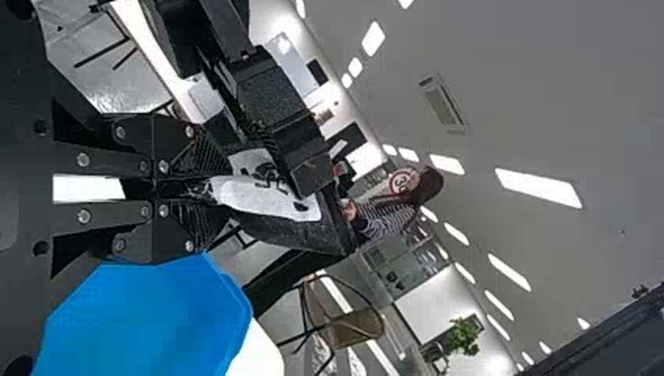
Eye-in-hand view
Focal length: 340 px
What depth does the camera see the spot at <553, 77> at?
2.57 metres
What depth does the camera see the spot at <104, 104> at?
2.37 metres
What depth does the camera see the spot at <329, 101> at?
7.44 metres
